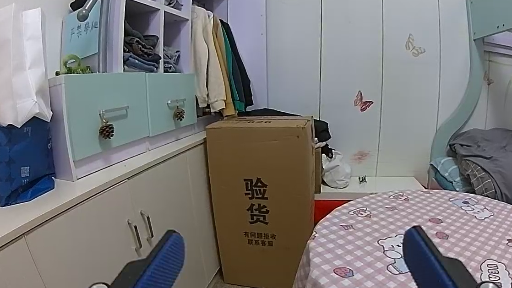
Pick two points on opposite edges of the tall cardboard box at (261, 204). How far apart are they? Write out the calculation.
Actual size ≈ 44.8 cm
Opposite edges: (213, 207), (313, 201)
Apparent size = √((313 - 213)² + (207 - 201)²) = 100 px
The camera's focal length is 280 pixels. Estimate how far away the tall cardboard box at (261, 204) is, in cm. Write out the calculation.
Depth = focal length · actual size / apparent size = 280 · 44.8 / 100 = 125.4 cm
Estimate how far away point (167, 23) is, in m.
1.142
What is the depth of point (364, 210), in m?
0.608
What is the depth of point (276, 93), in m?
1.769
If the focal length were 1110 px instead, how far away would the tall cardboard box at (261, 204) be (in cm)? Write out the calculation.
Depth = focal length · actual size / apparent size = 1110 · 44.8 / 100 = 497.3 cm
